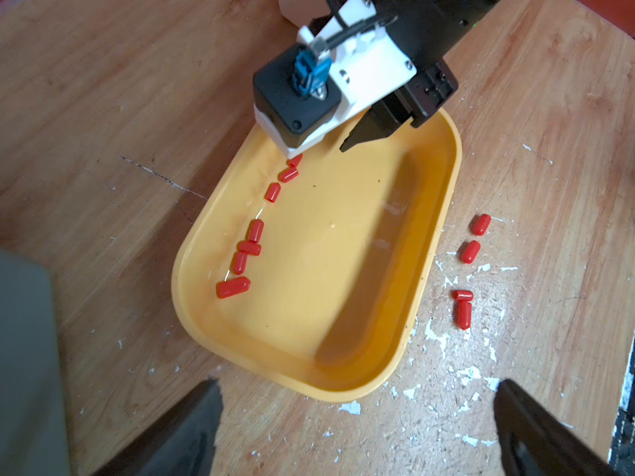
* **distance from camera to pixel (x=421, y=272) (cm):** 21.4
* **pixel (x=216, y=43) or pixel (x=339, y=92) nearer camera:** pixel (x=339, y=92)
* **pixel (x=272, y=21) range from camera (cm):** 34.3
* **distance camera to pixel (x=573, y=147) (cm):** 32.1
